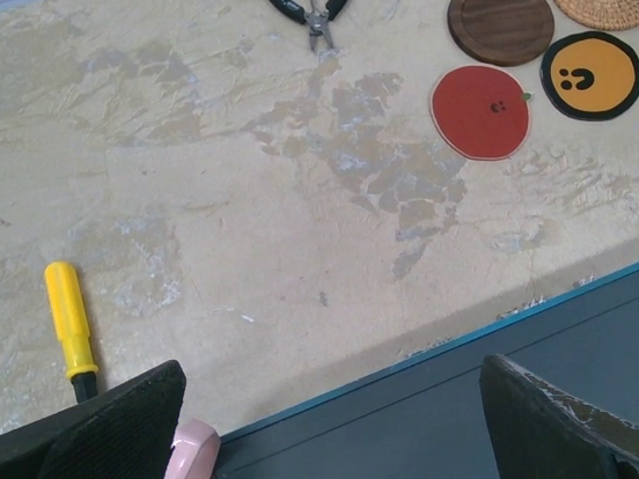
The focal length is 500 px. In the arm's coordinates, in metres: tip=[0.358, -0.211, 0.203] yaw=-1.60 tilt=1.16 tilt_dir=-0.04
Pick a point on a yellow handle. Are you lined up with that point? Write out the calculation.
Yellow handle: at (59, 272)
Where the gripper would land if it went straight down: (340, 407)
Gap right in the picture ≈ -0.191 m
Gap up in the picture ≈ 0.087 m
Picture right, in the arm's axes = (cos(yaw), sin(yaw)) = (cos(-1.60), sin(-1.60)) = (-0.029, -1.000)
Picture up, in the arm's axes = (-sin(yaw), cos(yaw)) = (1.000, -0.029)
Move = gap right × picture right + gap up × picture up = -0.191 × (-0.029, -1.000) + 0.087 × (1.000, -0.029) = (0.093, 0.188) m
Goal = tip + move = (0.358, -0.211) + (0.093, 0.188) = (0.451, -0.023) m
Length of the move = √(0.093² + 0.188²) = 0.210 m
Lined up (within 0.02 m)? 0.210 ≥ 0.02, so no
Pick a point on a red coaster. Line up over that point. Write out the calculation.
Red coaster: at (478, 104)
Where the gripper would land if it went straight down: (340, 407)
Gap right in the picture ≈ 0.105 m
Gap up in the picture ≈ 0.238 m
Picture right, in the arm's axes = (cos(yaw), sin(yaw)) = (cos(-1.60), sin(-1.60)) = (-0.029, -1.000)
Picture up, in the arm's axes = (-sin(yaw), cos(yaw)) = (1.000, -0.029)
Move = gap right × picture right + gap up × picture up = 0.105 × (-0.029, -1.000) + 0.238 × (1.000, -0.029) = (0.235, -0.112) m
Goal = tip + move = (0.358, -0.211) + (0.235, -0.112) = (0.593, -0.323) m
Length of the move = √(0.235² + (-0.112)²) = 0.260 m
Lined up to begin with (within 0.02 m)? 0.260 ≥ 0.02, so no
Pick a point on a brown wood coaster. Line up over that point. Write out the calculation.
Brown wood coaster: at (502, 29)
Where the gripper would land if it went straight down: (340, 407)
Gap right in the picture ≈ 0.129 m
Gap up in the picture ≈ 0.309 m
Picture right, in the arm's axes = (cos(yaw), sin(yaw)) = (cos(-1.60), sin(-1.60)) = (-0.029, -1.000)
Picture up, in the arm's axes = (-sin(yaw), cos(yaw)) = (1.000, -0.029)
Move = gap right × picture right + gap up × picture up = 0.129 × (-0.029, -1.000) + 0.309 × (1.000, -0.029) = (0.305, -0.138) m
Goal = tip + move = (0.358, -0.211) + (0.305, -0.138) = (0.663, -0.349) m
Length of the move = √(0.305² + (-0.138)²) = 0.335 m
Lined up to begin with (within 0.02 m)? 0.335 ≥ 0.02, so no
